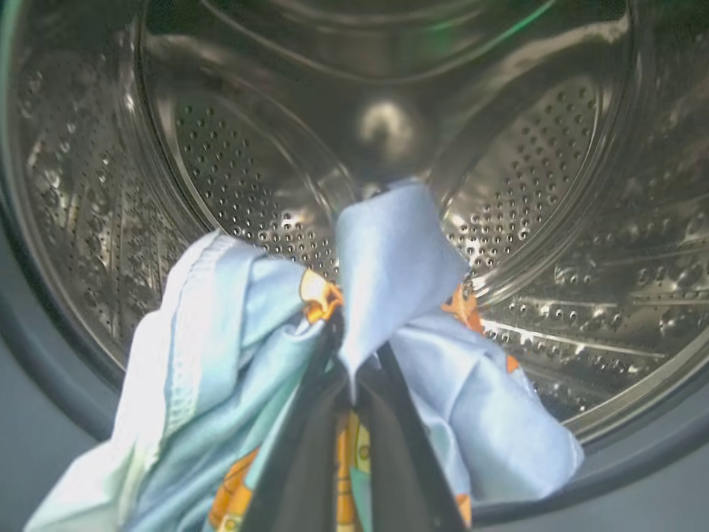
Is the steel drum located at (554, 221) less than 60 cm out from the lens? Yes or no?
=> yes
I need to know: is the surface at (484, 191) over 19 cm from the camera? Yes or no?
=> yes
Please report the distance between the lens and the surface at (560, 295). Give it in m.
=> Close to 0.370 m.
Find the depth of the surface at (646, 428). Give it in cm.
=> Maybe 17.9 cm.
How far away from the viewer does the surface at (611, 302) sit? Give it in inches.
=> Close to 12.5 in.
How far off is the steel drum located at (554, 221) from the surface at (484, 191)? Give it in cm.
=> Approximately 8.7 cm.
